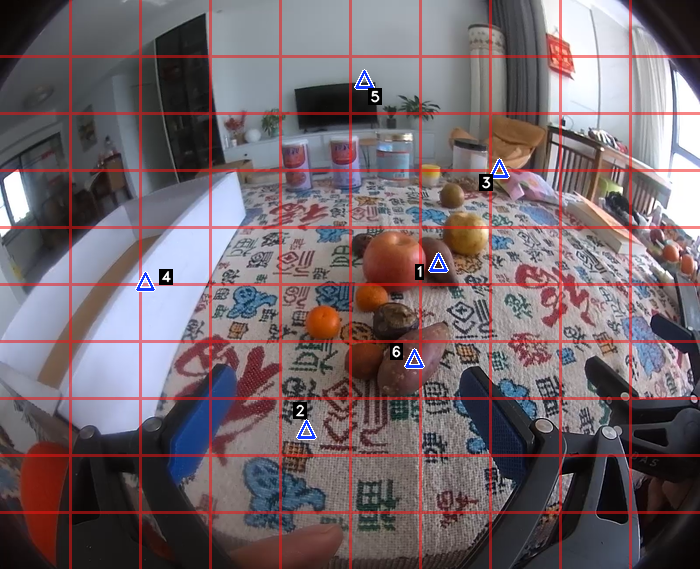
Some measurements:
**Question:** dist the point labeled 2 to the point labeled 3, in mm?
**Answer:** 656 millimeters

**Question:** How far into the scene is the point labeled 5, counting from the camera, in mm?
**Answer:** 2201 millimeters

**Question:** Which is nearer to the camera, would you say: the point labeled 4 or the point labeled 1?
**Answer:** the point labeled 4

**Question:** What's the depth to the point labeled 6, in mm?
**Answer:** 179 millimeters

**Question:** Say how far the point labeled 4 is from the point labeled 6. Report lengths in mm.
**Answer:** 238 millimeters

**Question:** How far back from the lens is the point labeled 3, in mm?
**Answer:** 525 millimeters

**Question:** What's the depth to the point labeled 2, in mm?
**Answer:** 179 millimeters

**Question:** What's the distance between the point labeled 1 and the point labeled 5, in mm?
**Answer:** 2904 millimeters

